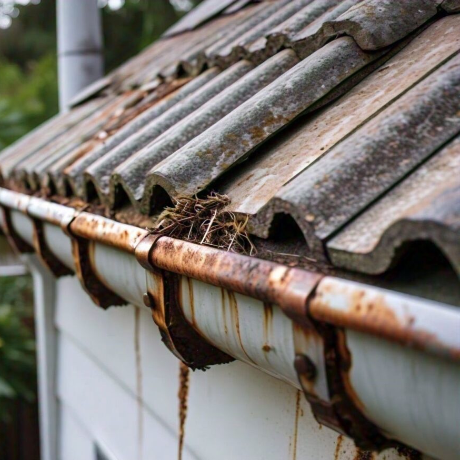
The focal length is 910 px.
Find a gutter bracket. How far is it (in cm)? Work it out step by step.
Location: (331, 380)
Edge pixels: (298, 314), (366, 450)
Size in the image = sqrt((366 - 298)**2 + (450 - 314)**2) = 152 px
Actual size ~ 13.5 cm
Depth = focal length * actual size / size in the image = 910 * 13.5 / 152 = 80.8 cm
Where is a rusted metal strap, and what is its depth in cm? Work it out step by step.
Location: (174, 314)
Edge pixels: (138, 244), (203, 369)
Size in the image = sqrt((203 - 138)**2 + (369 - 244)**2) = 141 px
Actual size ~ 16.0 cm
Depth = focal length * actual size / size in the image = 910 * 16.0 / 141 = 103.3 cm
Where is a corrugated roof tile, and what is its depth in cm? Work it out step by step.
Location: (256, 119)
Edge pixels: (143, 203), (358, 47)
Size in the image = sqrt((358 - 143)**2 + (203 - 47)**2) = 266 px
Actual size ~ 32.1 cm
Depth = focal length * actual size / size in the image = 910 * 32.1 / 266 = 109.8 cm
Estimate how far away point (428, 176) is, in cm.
83.8
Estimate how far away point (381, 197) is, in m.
0.85
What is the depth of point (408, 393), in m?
0.75
